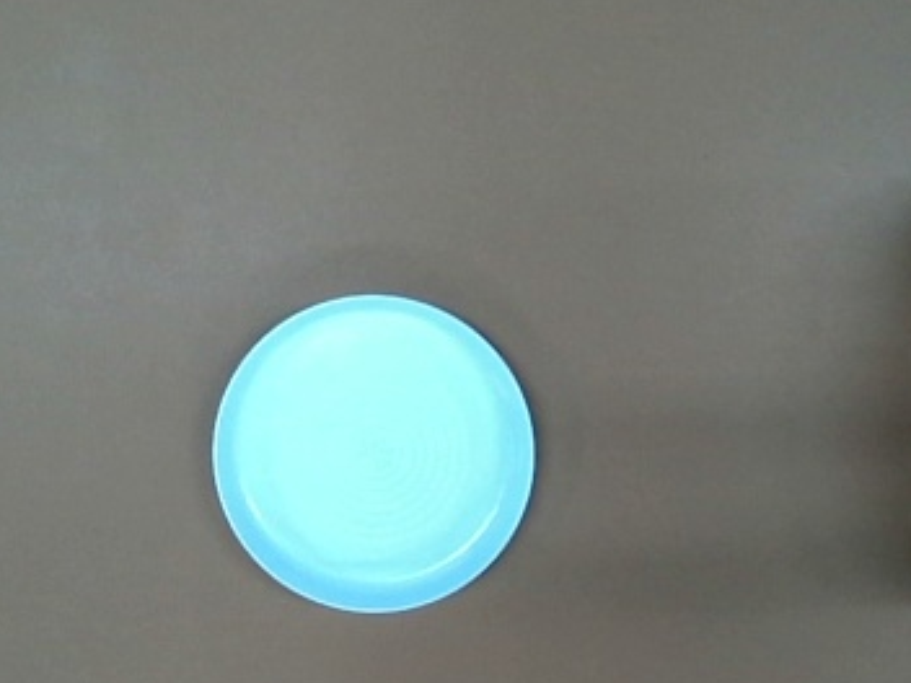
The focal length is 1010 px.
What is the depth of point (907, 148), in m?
0.578
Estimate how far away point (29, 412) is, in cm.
59.0
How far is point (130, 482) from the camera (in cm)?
59.9
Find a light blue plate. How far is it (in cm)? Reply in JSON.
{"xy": [376, 428], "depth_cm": 59.3}
